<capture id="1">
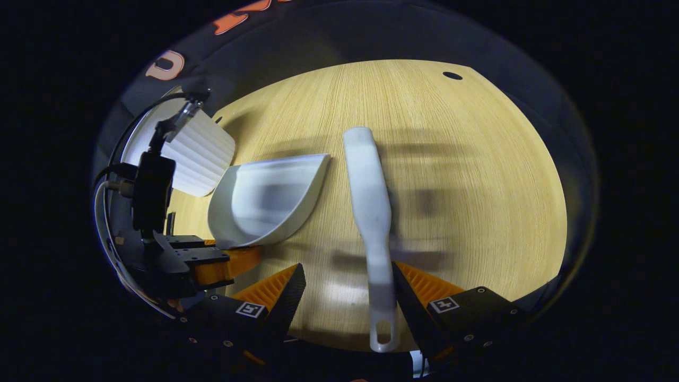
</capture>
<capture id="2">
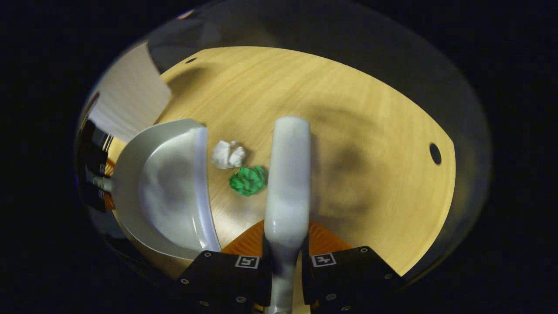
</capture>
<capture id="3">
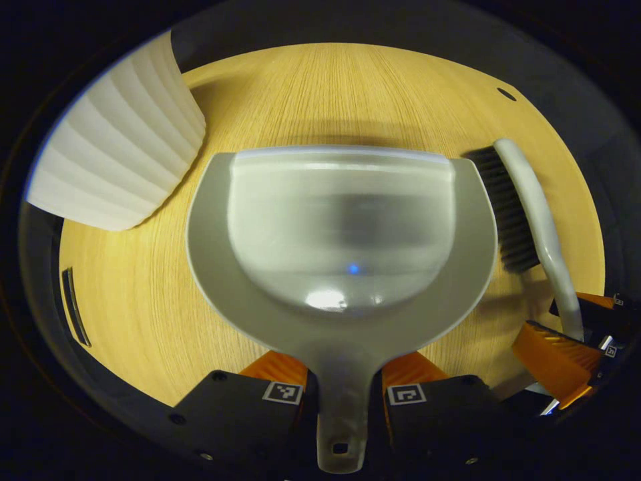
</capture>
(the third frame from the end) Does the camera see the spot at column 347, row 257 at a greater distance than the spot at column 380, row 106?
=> no
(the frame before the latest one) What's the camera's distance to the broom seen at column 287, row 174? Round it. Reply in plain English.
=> It's about 10 centimeters away.
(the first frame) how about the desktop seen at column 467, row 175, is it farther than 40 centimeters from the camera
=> no
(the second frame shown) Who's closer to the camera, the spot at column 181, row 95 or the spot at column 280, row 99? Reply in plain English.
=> Should be the spot at column 280, row 99.
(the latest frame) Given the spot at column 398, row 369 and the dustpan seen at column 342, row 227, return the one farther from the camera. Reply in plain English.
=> It's the dustpan seen at column 342, row 227.
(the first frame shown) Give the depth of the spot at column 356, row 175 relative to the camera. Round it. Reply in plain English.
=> 15 centimeters, roughly.
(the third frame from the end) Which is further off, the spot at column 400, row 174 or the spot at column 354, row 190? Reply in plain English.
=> Probably the spot at column 400, row 174.
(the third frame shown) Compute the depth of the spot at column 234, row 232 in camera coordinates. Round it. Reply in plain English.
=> Approximately 16 centimeters.
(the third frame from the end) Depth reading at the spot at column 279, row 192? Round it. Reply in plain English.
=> About 22 centimeters from the camera.
